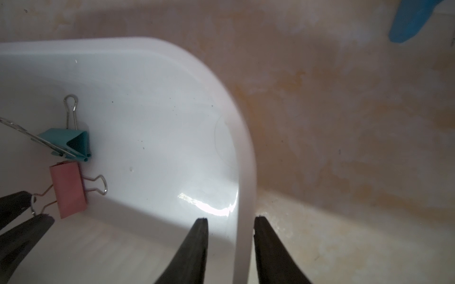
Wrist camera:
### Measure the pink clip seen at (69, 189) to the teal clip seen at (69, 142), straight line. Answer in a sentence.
The pink clip seen at (69, 189) and the teal clip seen at (69, 142) are 1.9 inches apart.

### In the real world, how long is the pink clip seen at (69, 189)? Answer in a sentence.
In the real world, the longest dimension of the pink clip seen at (69, 189) is about 2.1 inches.

